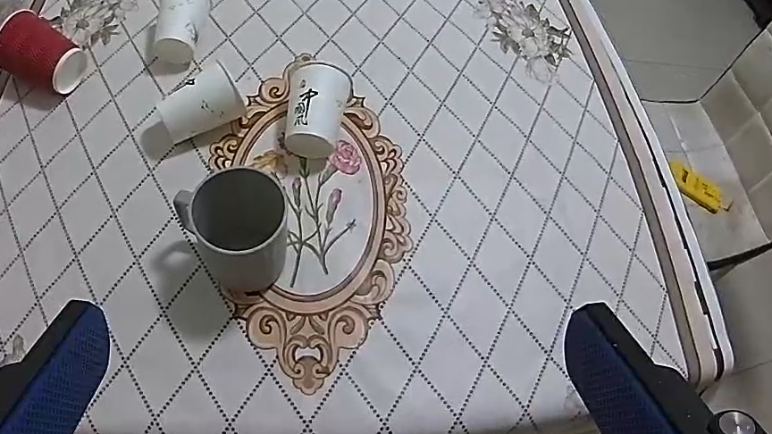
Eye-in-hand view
[INFO] est. length of the white paper cup at pixel (322, 87): 0.106 meters
[INFO] the white paper cup at pixel (322, 87) width, estimated: 0.058 meters
[INFO] the white paper cup at pixel (322, 87) → the red paper cup at pixel (34, 52) length: 0.357 meters
[INFO] the red paper cup at pixel (34, 52) camera range: 0.593 meters
[INFO] further back: the grey mug or the white paper cup at pixel (322, 87): the white paper cup
